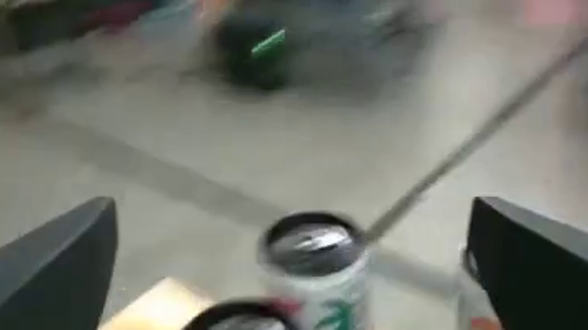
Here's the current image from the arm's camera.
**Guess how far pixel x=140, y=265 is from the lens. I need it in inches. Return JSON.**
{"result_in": 86.2}

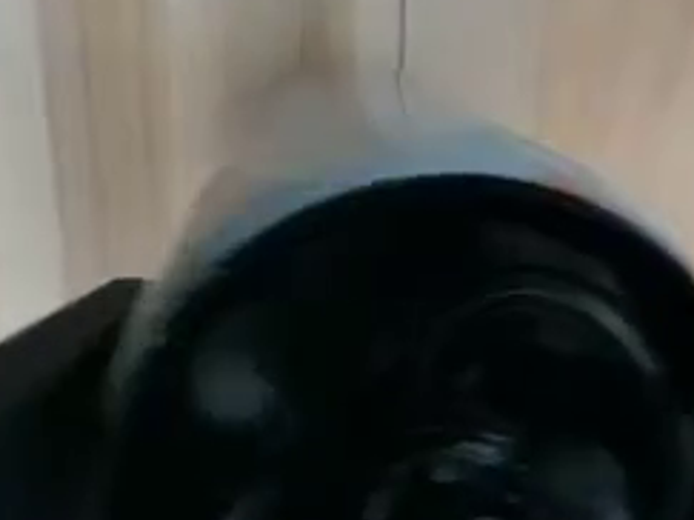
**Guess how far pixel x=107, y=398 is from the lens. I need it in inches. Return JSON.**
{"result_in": 3.6}

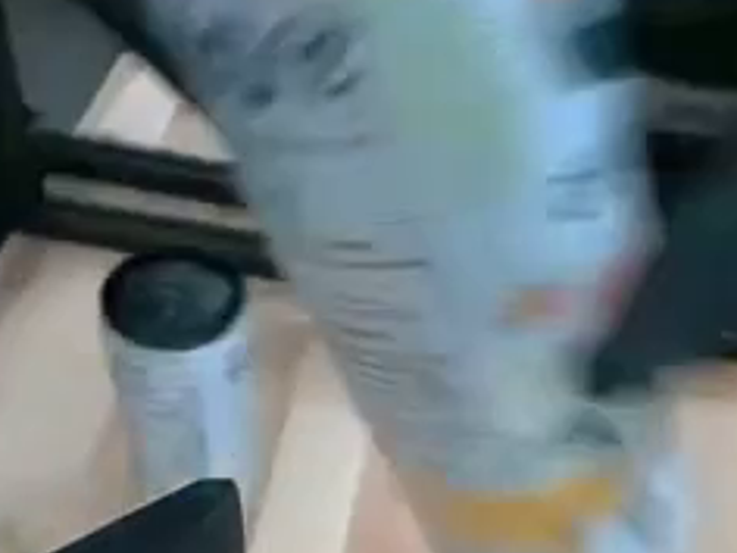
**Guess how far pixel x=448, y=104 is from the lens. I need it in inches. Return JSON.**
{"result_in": 5.0}

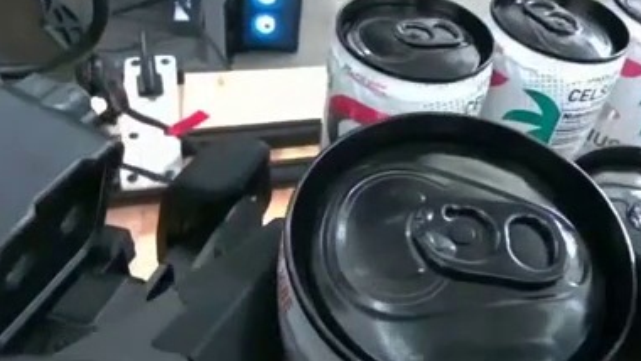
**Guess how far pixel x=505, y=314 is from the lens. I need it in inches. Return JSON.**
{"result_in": 3.1}

